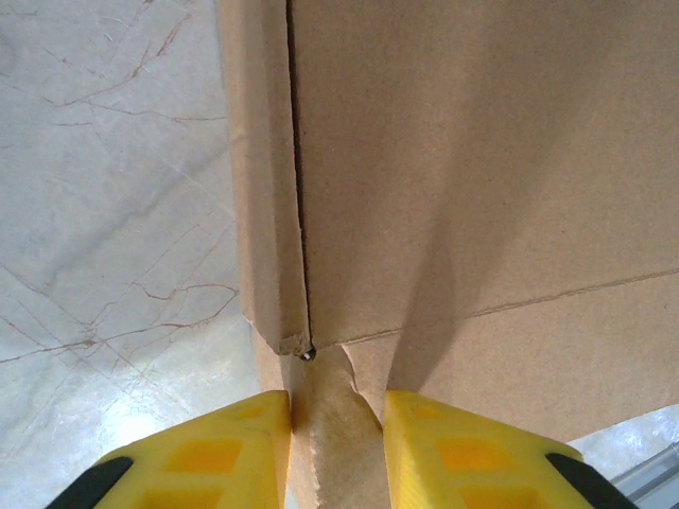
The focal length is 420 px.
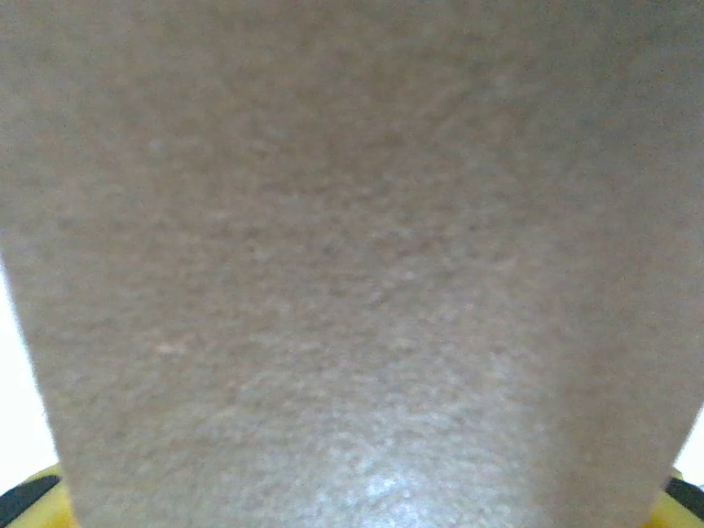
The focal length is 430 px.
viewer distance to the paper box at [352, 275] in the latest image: 4.1 cm
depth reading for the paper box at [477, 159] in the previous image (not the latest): 8.8 cm
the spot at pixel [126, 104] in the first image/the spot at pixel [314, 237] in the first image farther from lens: the spot at pixel [126, 104] in the first image
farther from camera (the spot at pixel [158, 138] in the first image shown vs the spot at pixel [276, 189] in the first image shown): the spot at pixel [158, 138] in the first image shown
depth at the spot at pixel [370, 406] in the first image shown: 8.9 cm
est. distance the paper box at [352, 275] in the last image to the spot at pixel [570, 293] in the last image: 2.2 cm
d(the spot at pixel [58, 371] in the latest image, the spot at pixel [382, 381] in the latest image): 3.3 cm
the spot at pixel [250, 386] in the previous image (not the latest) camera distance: 13.0 cm
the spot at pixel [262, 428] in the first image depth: 7.2 cm
